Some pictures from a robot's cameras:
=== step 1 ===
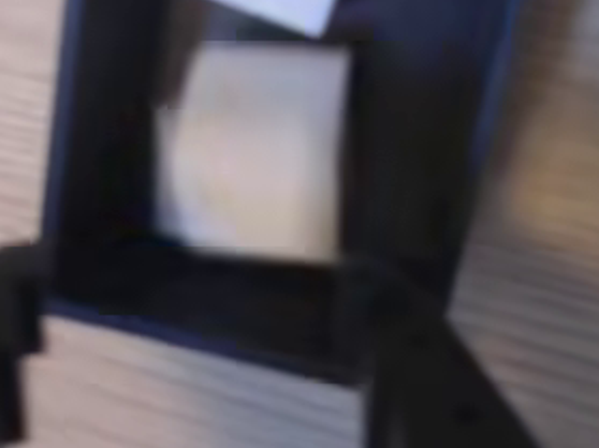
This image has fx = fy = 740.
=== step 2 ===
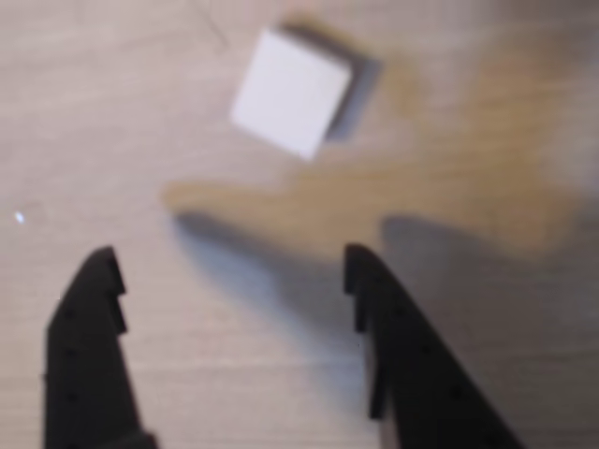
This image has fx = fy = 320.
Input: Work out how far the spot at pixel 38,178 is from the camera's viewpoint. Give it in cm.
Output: ~9.7 cm
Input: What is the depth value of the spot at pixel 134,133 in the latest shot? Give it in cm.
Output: ~9.2 cm
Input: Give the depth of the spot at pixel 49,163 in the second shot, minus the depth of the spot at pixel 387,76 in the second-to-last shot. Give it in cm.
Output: -2.6 cm
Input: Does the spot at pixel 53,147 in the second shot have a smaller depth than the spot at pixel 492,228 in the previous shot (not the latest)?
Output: yes
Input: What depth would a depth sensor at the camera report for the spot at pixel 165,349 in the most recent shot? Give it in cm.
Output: ~11.8 cm
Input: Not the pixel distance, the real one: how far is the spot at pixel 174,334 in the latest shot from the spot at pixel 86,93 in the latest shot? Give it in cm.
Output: ~8.1 cm
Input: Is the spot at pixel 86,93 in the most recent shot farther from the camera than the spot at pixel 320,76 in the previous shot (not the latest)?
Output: no
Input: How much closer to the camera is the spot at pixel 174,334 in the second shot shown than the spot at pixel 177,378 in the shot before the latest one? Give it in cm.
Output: 3.0 cm
